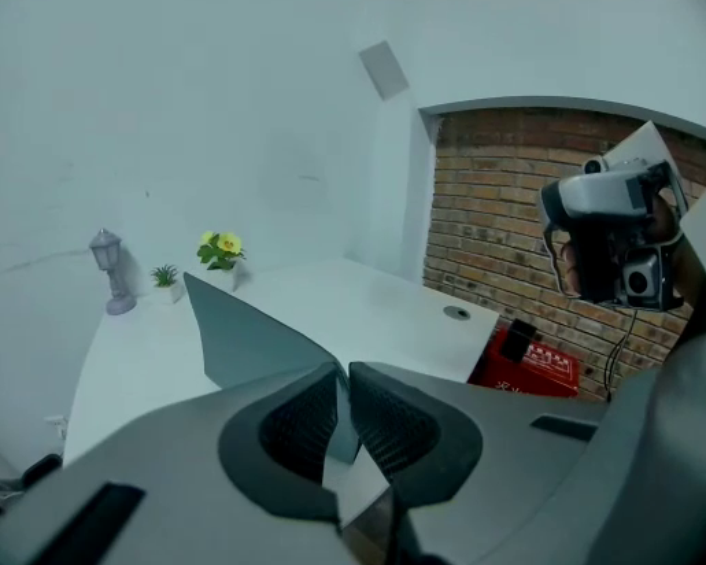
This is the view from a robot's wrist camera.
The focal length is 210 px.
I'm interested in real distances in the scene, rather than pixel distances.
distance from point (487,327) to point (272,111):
789mm
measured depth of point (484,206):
742mm
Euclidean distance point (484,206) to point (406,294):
552mm
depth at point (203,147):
373mm
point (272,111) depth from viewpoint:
452mm
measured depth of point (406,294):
555mm
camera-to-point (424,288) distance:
597mm
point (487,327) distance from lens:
417mm
